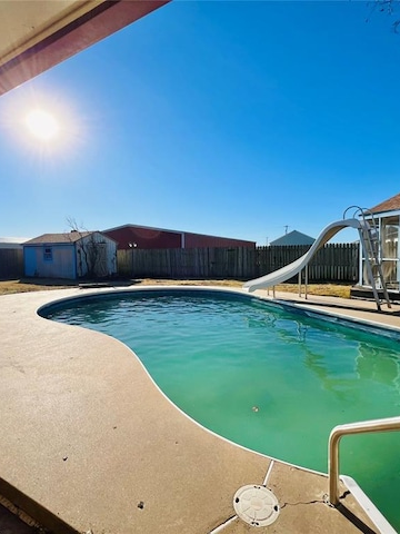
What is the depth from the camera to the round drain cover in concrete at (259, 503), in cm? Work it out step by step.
Edges: (233, 505), (279, 505)
Physical size parallel to the image plane: about 25.0 cm
Size in the image = 279 - 233 = 46 px
Focal length: about 300 px
Distance = focal length * physical size / size in the image = 300 * 25.0 / 46 = 163.0 cm
